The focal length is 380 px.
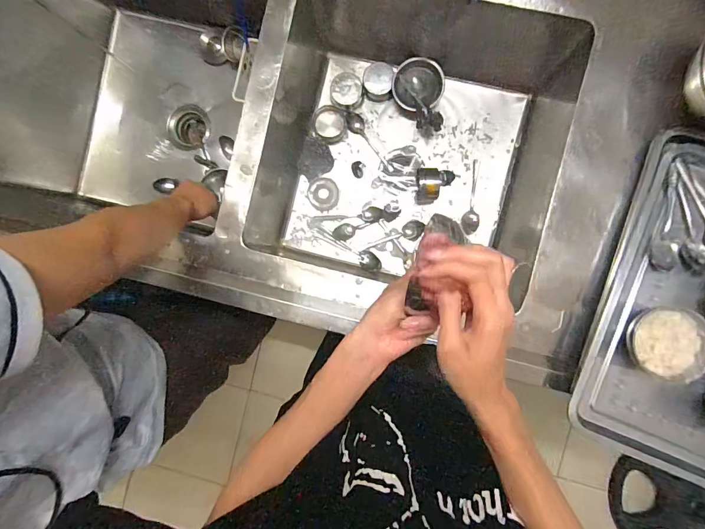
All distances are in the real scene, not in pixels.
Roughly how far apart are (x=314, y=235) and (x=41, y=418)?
646 millimetres

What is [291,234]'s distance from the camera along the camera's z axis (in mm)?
957

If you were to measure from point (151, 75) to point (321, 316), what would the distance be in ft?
2.48

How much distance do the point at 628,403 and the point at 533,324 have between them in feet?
0.58

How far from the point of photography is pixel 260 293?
27.38 inches

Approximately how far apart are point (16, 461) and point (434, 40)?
103.8 centimetres

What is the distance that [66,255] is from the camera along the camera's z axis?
0.42m

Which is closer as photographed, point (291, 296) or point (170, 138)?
point (291, 296)

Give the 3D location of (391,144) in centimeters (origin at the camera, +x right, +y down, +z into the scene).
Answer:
(9.5, -29.3, 93.7)

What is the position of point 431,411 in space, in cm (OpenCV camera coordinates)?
(8.9, 16.6, 43.0)

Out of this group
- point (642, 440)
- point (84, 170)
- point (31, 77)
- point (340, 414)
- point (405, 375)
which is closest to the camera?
point (340, 414)

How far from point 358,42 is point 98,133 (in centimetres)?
73.1

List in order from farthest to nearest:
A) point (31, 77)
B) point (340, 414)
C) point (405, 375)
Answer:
point (31, 77), point (405, 375), point (340, 414)

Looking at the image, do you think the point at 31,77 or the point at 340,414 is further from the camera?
the point at 31,77

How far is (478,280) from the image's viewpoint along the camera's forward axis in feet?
1.01

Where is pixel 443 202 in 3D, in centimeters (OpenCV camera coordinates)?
(22.0, -14.9, 92.5)

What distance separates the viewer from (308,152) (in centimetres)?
93.3

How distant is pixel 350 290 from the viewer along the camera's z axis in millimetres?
673

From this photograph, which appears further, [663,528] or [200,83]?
[663,528]

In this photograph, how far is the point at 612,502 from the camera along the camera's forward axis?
147.0 centimetres

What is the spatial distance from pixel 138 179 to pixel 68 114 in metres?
0.25

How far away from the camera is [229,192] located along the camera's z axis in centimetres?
69.2

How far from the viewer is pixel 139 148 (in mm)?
968
